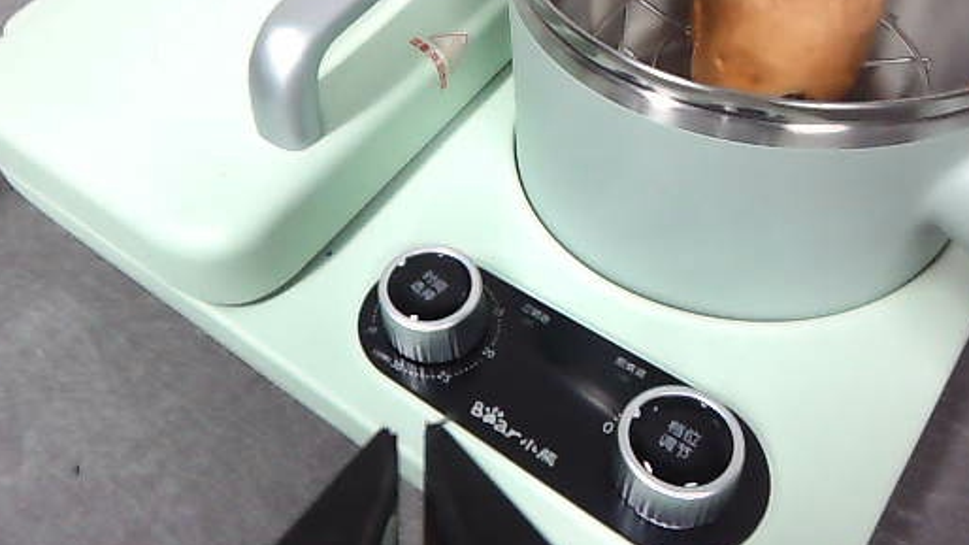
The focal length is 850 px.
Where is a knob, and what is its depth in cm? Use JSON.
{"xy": [679, 438], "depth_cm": 22.8}
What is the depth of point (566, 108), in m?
0.240
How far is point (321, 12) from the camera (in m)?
0.272
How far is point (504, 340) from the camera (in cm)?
27.1
